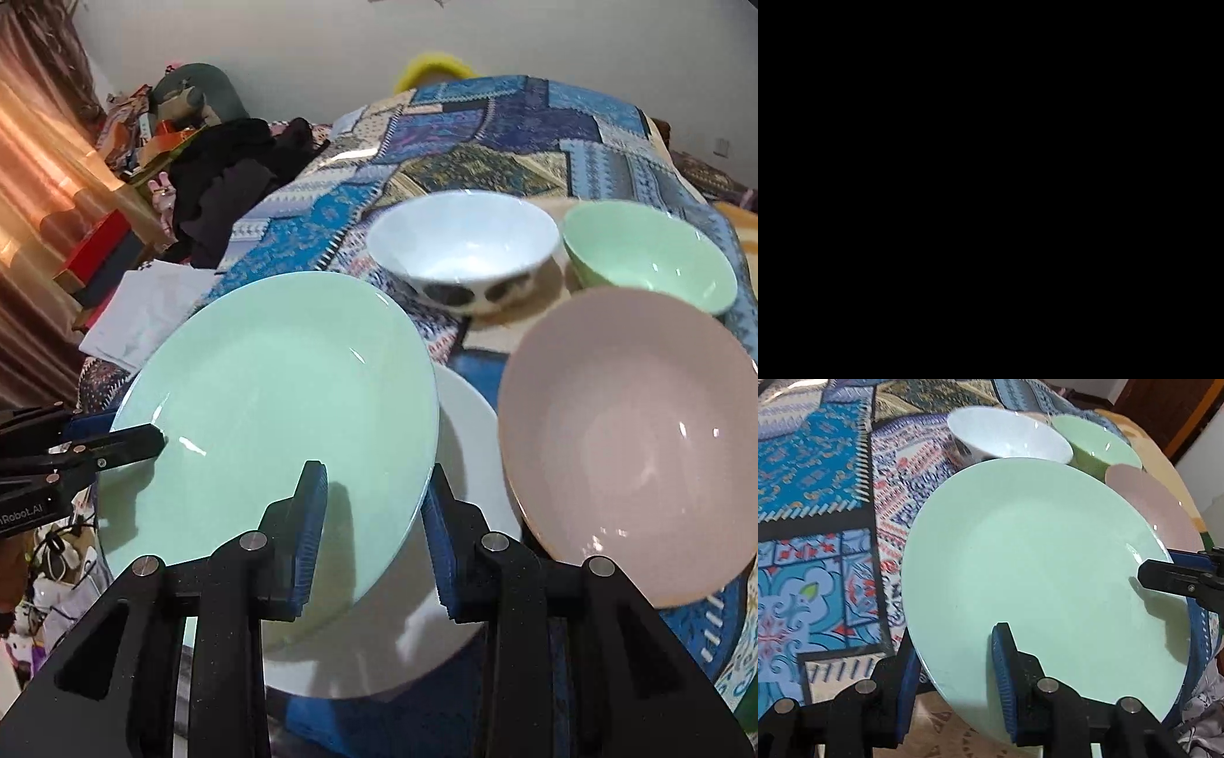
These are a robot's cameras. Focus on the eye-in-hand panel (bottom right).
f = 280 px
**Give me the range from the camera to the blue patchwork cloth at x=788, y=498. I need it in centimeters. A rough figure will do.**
Roughly 23 cm

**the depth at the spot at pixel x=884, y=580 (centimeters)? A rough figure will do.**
Roughly 21 cm

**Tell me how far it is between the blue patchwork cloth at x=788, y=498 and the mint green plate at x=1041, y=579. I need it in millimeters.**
Roughly 266 mm

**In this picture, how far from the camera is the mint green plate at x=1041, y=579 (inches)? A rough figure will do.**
Roughly 6 in

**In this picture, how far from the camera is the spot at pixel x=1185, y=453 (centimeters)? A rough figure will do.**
Roughly 108 cm

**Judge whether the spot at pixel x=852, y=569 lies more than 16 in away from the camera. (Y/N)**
N

